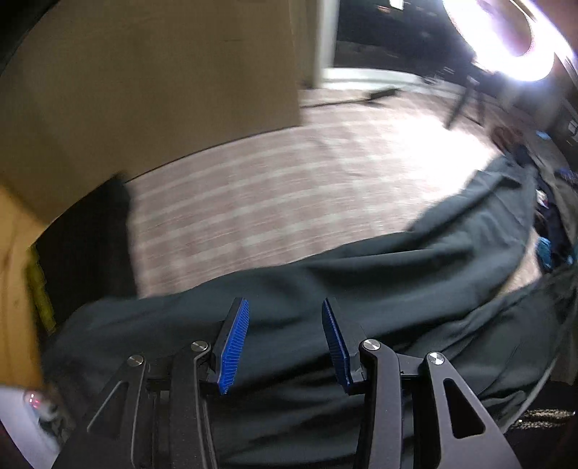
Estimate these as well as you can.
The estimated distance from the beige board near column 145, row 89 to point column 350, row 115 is 30.0 centimetres.
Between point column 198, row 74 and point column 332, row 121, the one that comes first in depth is point column 198, row 74.
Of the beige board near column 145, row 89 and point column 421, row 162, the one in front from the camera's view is the beige board near column 145, row 89.
